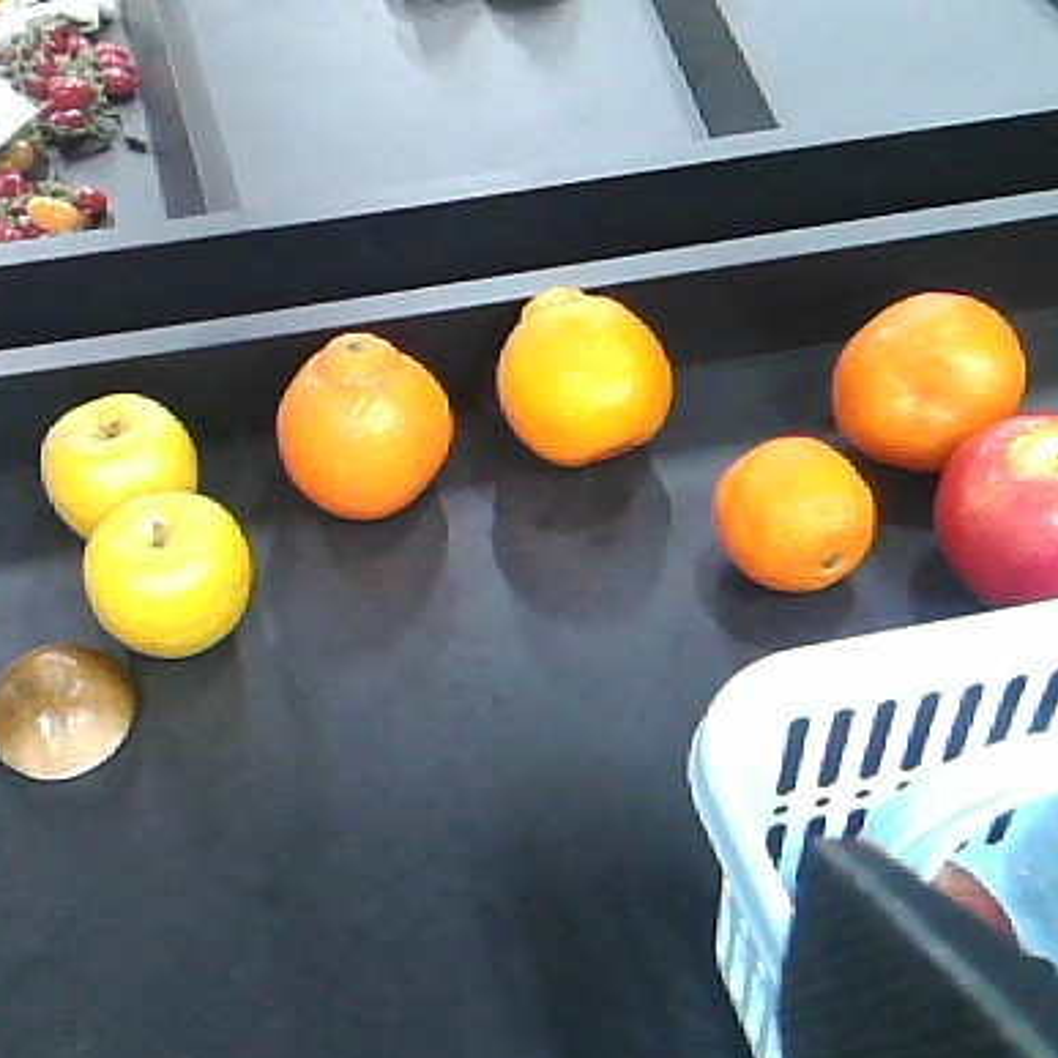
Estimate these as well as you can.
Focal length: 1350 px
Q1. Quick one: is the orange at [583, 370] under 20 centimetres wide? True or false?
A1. true

